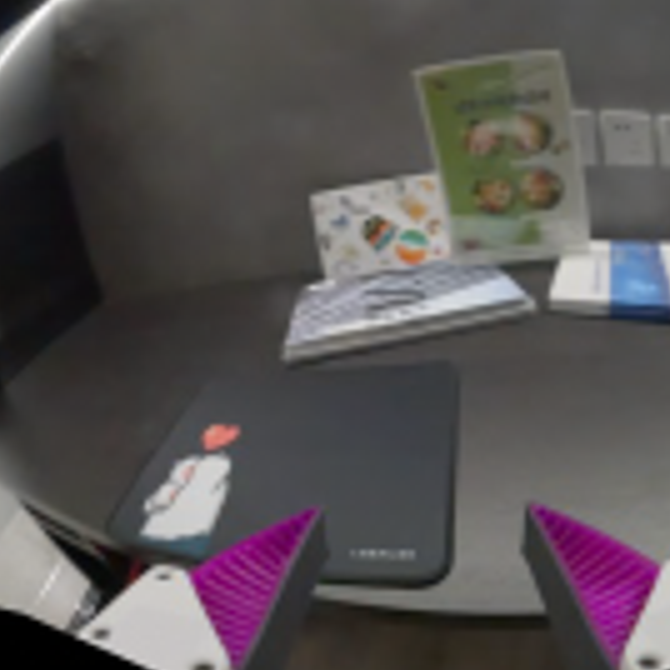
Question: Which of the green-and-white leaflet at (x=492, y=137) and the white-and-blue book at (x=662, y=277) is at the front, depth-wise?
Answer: white-and-blue book

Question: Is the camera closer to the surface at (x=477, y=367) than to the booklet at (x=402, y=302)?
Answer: Yes

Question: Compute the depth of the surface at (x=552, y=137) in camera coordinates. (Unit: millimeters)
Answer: 507

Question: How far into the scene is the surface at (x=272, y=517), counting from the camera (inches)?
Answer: 11.9

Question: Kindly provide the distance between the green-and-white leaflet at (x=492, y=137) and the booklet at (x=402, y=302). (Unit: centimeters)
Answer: 26.8

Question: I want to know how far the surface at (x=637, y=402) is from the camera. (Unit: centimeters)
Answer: 30.2

